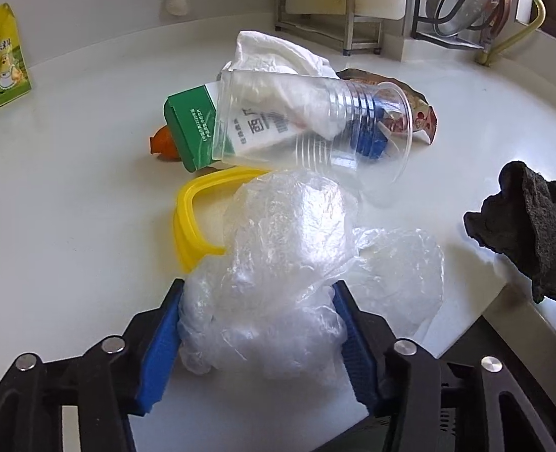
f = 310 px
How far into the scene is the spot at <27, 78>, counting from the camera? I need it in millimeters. That's 349 millimeters.
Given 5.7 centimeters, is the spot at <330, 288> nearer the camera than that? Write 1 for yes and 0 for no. 0
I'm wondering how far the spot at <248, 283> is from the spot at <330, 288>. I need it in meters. Somewhere around 0.028 meters.
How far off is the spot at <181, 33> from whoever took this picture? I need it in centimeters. I'd estimate 46.6 centimeters.
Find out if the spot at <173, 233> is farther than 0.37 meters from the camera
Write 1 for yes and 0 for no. 0
